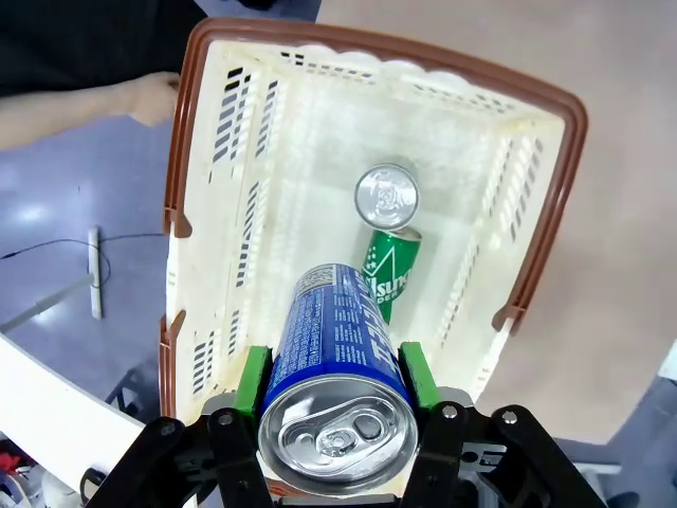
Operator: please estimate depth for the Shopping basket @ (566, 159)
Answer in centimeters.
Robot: 18.6 cm.
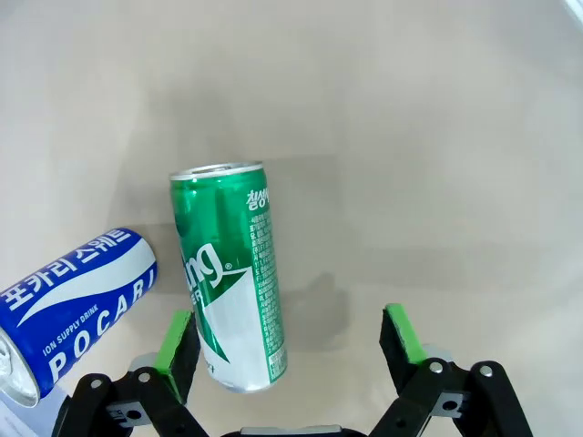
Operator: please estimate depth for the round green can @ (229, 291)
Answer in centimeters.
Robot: 16.1 cm.
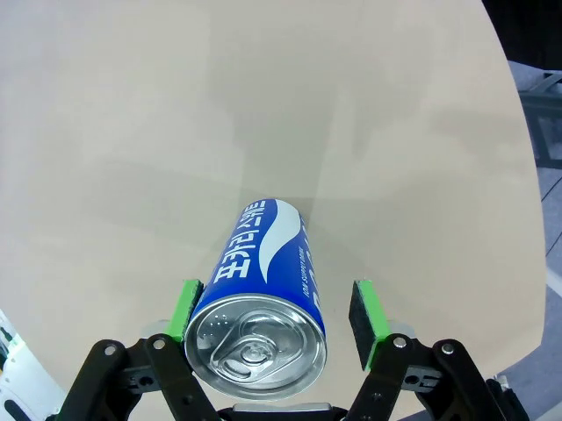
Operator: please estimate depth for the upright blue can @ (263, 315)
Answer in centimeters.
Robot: 10.4 cm.
